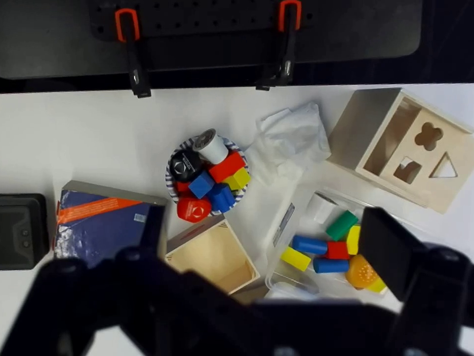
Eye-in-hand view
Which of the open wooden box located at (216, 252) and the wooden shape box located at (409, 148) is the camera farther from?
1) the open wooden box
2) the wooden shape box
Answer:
1
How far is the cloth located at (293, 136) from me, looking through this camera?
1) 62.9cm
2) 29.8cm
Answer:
1
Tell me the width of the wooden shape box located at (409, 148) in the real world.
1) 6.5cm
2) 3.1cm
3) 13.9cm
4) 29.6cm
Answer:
3
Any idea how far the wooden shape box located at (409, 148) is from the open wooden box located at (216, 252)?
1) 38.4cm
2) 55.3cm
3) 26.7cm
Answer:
1
